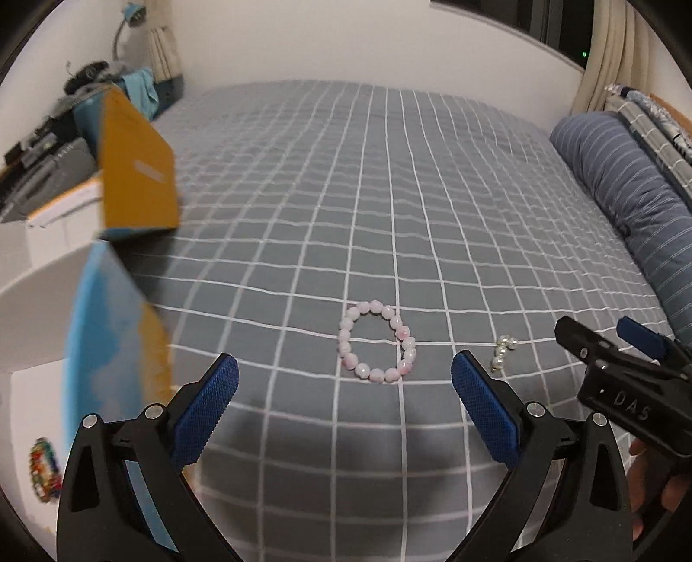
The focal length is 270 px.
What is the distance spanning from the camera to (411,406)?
0.589 feet

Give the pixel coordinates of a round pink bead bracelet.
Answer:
(377, 348)

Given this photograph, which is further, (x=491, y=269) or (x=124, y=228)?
(x=491, y=269)

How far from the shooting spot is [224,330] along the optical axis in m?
0.211

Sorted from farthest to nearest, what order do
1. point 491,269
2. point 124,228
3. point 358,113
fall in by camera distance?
point 358,113 > point 491,269 > point 124,228

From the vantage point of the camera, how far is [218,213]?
1.081 ft

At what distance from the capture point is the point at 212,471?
135 millimetres

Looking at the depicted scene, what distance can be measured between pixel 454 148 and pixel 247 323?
60.1 cm

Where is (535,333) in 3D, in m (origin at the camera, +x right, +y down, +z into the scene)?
(0.203, 0.053, 0.225)

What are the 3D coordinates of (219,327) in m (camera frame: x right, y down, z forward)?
(-0.109, 0.038, 0.212)

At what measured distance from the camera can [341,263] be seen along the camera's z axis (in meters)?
0.274

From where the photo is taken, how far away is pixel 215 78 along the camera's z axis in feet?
2.410

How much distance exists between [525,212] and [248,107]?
0.782m

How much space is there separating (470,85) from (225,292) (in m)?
1.046

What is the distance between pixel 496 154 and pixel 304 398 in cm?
72.3

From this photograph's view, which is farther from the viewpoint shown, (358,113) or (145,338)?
(358,113)

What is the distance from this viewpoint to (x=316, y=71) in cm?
73.5

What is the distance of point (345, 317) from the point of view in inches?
8.89
